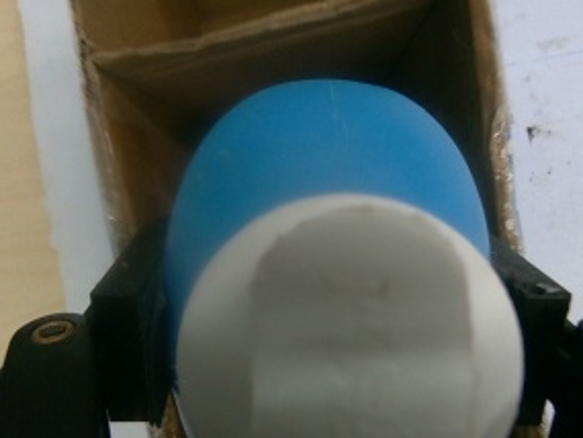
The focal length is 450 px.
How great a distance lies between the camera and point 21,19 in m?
0.295

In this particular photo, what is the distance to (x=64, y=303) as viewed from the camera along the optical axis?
30.2cm

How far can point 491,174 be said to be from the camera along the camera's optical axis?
10.7 cm

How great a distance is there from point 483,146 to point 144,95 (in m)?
0.096

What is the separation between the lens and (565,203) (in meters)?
0.265

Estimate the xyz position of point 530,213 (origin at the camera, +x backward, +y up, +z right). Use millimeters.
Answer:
(-266, 3, 139)

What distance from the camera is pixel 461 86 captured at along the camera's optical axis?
115 mm

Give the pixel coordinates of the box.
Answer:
(138, 39)

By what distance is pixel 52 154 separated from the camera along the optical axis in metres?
0.292

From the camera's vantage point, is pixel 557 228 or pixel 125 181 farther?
pixel 557 228

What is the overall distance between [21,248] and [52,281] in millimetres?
33

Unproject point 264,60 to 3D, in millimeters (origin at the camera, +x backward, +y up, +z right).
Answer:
(-131, 47, -8)

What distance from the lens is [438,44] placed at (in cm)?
12.5

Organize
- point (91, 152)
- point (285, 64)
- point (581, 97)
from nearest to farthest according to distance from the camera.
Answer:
point (285, 64), point (581, 97), point (91, 152)

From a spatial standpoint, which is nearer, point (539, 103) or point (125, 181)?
point (125, 181)

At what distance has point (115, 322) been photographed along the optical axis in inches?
2.76

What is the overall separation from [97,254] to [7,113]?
123 mm

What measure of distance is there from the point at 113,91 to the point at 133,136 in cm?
1.5
